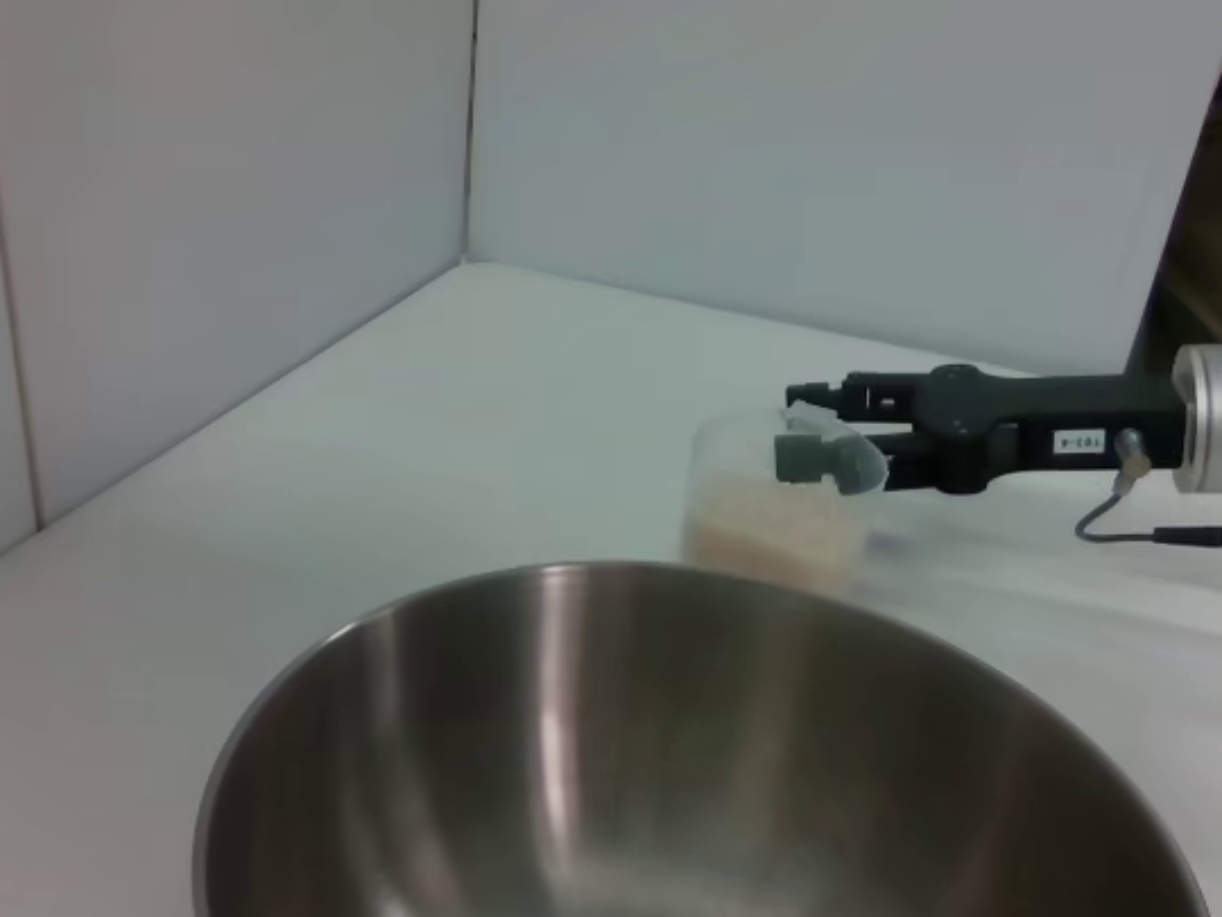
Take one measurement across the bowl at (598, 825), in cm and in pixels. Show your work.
Real size ~ 22.4 cm
Edge pixels: (200, 825), (1159, 825)
Size in pixels = 1159 - 200 = 959 px
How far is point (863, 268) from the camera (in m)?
0.784
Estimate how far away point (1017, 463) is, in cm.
53.1
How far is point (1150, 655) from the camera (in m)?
0.537
